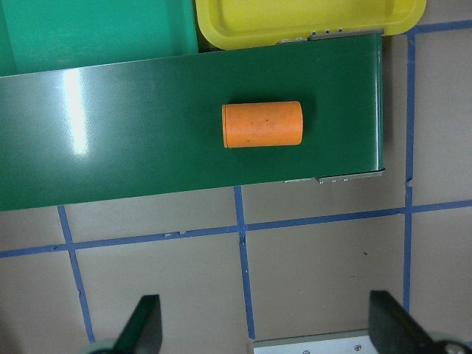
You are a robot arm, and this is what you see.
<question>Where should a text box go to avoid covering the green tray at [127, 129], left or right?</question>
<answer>right</answer>
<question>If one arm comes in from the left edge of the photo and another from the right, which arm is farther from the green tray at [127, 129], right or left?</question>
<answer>right</answer>
